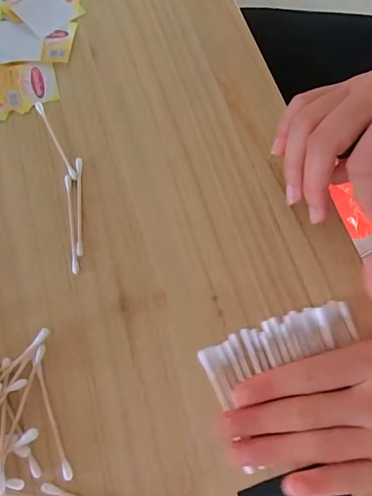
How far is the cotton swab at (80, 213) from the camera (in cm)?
25.4
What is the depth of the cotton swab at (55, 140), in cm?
27.0
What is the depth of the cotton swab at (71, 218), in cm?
25.1
